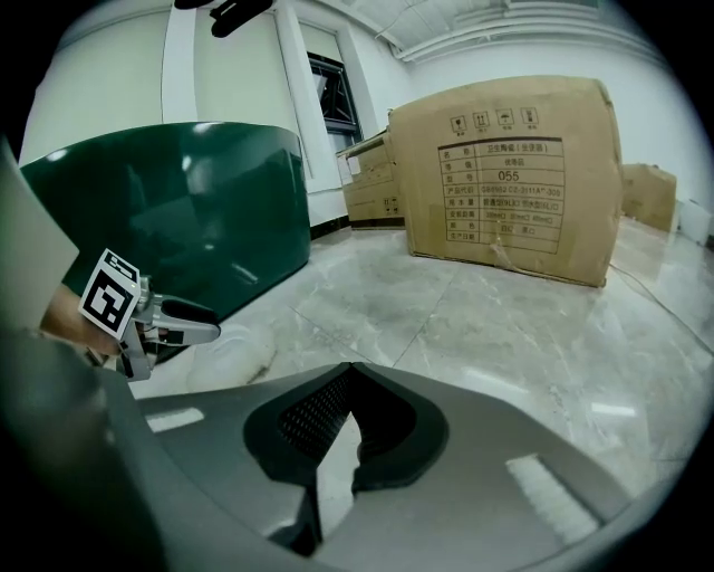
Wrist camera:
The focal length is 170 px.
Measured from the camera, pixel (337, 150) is 153.0 cm away.
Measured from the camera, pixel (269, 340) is 31.7 cm away.
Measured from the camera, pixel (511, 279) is 30.1 cm away.
